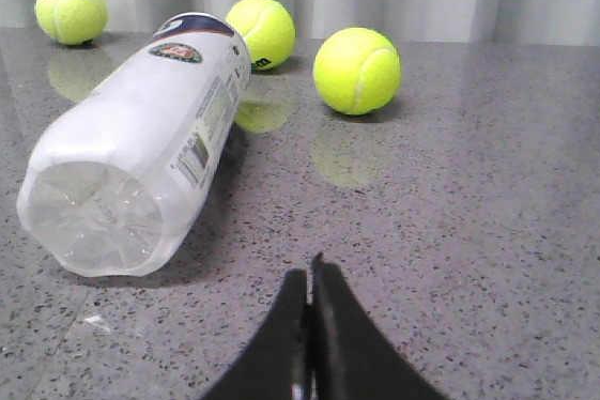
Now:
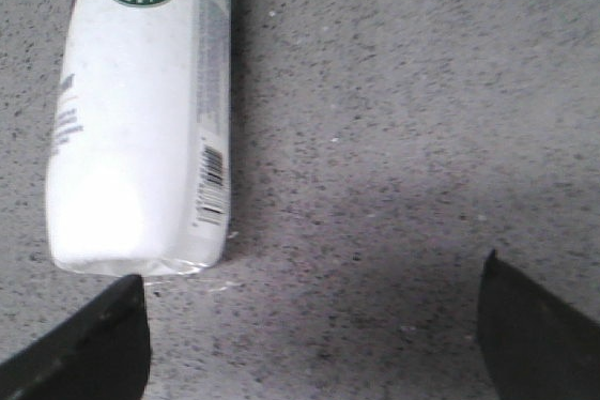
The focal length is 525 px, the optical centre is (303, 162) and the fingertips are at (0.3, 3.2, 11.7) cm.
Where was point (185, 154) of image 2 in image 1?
[180, 120]
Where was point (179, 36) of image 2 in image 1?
[194, 78]
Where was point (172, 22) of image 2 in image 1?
[192, 71]
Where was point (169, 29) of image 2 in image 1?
[188, 72]
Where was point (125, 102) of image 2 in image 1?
[142, 84]
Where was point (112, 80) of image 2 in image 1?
[137, 77]
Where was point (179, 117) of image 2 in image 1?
[182, 103]
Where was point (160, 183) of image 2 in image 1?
[154, 123]
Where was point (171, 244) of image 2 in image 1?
[147, 162]
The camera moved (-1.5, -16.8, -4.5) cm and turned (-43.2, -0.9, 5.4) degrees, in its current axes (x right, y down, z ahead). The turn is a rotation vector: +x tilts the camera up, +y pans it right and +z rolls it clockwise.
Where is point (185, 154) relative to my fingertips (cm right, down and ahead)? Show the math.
In image 1: (180, 120)
Lens distortion: small
Corrected for the turn = (180, 120) rotated by (43.2, 0.9, -5.4) degrees = (104, -392)
Disparity in y = -392 − 154 = -546 px
Pixels from centre = -392 − 162 = -554 px
Depth = (focal length × move down − pixels from centre × move ahead) / disparity = (525 × (-16.8) − (-554) × (-4.5)) / (-546) = (-8820 − 2493) / (-546) = -11313 / (-546) = 20.7 cm
Right of the camera = (x − centre x) × depth / focal length = (185 − 303) × 20.7 / 525 = -4.7 cm
Down from the camera = (y − centre y) × depth / focal length = (154 − 162) × 20.7 / 525 = -0.3 cm
From the fingertips = (right, down, depth) − fingertips = (-4.7, -0.3, 20.7) − (0.3, 3.2, 11.7) = (-5.0, -3.5, 9.0) cm
If I closed now, would that point be between the fingertips? no
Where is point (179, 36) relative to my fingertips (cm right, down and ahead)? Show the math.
In image 1: (194, 78)
Lens distortion: small
Corrected for the turn = (194, 78) rotated by (43.2, 0.9, -5.4) degrees = (102, -491)
Disparity in y = -491 − 36 = -527 px
Pixels from centre = -491 − 162 = -653 px
Depth = (focal length × move down − pixels from centre × move ahead) / disparity = (525 × (-16.8) − (-653) × (-4.5)) / (-527) = (-8820 − 2938.5) / (-527) = -11758.5 / (-527) = 22.3 cm
Right of the camera = (x − centre x) × depth / focal length = (179 − 303) × 22.3 / 525 = -5.3 cm
Down from the camera = (y − centre y) × depth / focal length = (36 − 162) × 22.3 / 525 = -5.4 cm
From the fingertips = (right, down, depth) − fingertips = (-5.3, -5.4, 22.3) − (0.3, 3.2, 11.7) = (-5.6, -8.6, 10.6) cm
If I closed now, would that point be between the fingertips? no
